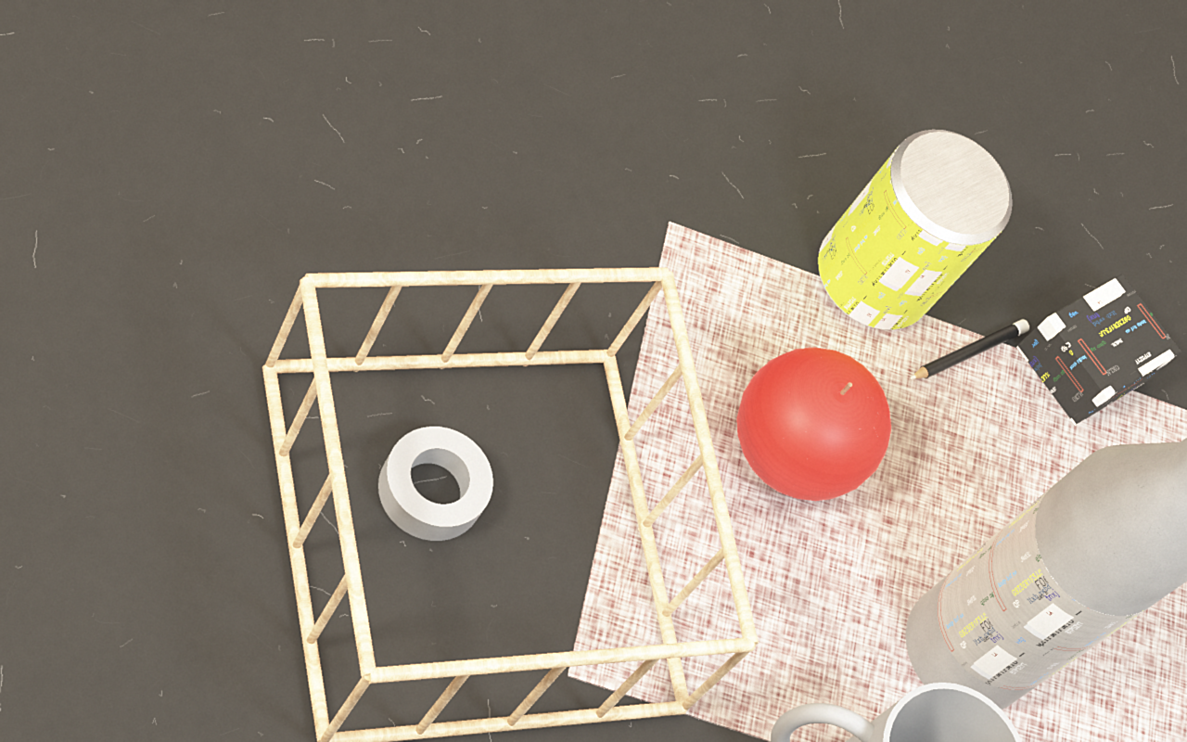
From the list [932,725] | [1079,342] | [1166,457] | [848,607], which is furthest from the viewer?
[1079,342]

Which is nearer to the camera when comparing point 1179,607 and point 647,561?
point 647,561

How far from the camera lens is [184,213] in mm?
1246

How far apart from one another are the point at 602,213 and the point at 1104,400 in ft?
1.02

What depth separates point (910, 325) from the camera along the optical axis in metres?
1.36

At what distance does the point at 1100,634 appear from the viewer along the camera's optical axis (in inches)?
45.63

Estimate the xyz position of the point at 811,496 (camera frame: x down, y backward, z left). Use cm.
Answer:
(6.8, -125.0, -11.8)

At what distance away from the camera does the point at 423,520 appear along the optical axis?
1.19 meters

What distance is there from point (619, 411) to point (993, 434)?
235 millimetres

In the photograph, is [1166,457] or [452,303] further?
[452,303]

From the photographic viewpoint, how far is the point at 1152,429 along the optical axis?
4.553 feet

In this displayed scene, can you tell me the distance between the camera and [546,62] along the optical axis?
1370 millimetres

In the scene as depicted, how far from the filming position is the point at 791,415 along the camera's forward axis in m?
1.23

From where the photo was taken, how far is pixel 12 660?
1.11 m

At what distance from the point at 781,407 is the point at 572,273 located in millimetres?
139

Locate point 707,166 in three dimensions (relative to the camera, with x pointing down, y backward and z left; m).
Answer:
(-0.121, -1.373, -0.067)

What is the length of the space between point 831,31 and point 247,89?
1.251 feet
